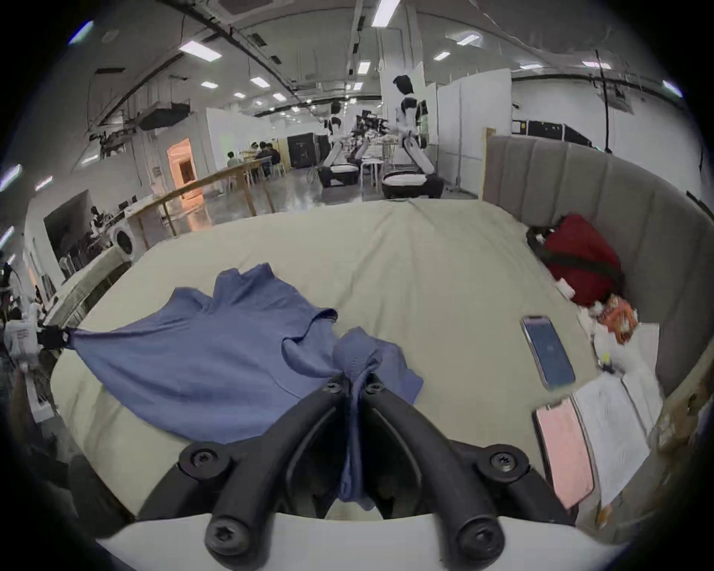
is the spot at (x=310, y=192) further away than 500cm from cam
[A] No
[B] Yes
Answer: [A] No
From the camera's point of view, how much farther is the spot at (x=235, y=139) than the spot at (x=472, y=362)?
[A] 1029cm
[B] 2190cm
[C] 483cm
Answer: [C] 483cm
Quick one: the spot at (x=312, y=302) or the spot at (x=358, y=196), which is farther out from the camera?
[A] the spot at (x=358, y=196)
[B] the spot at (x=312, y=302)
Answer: [A] the spot at (x=358, y=196)
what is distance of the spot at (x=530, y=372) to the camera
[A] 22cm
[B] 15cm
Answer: [A] 22cm
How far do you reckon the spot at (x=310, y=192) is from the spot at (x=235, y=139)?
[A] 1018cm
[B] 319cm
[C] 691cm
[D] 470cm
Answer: [D] 470cm
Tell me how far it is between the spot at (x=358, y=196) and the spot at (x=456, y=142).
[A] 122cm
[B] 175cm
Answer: [B] 175cm
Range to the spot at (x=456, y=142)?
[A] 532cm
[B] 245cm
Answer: [B] 245cm
